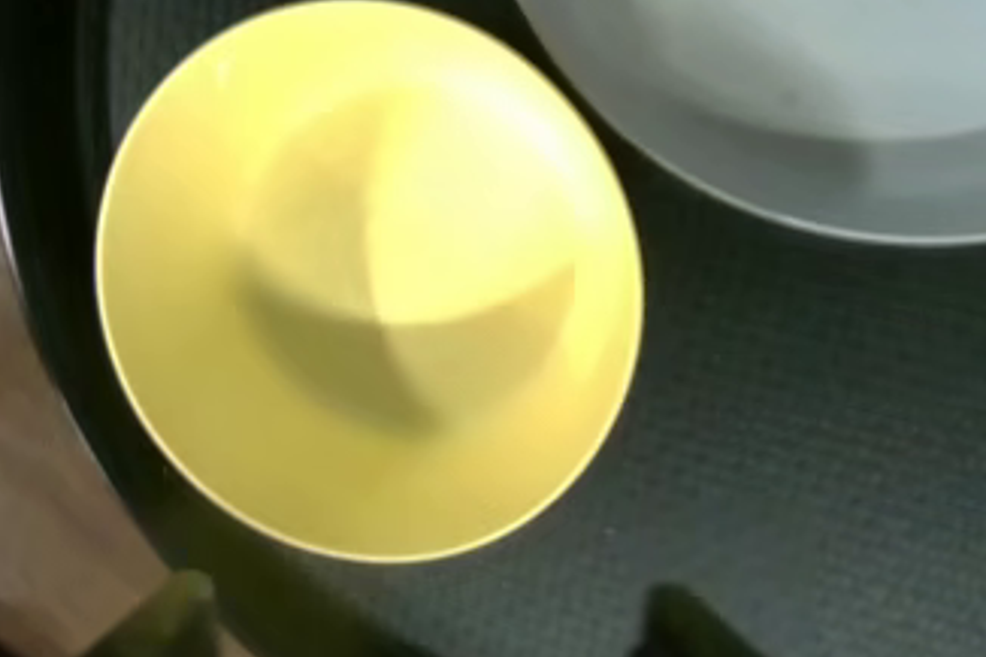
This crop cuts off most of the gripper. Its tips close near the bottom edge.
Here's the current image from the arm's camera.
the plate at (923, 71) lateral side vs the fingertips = right
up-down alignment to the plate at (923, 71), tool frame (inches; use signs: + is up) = 0.8
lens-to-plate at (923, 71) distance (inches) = 8.4
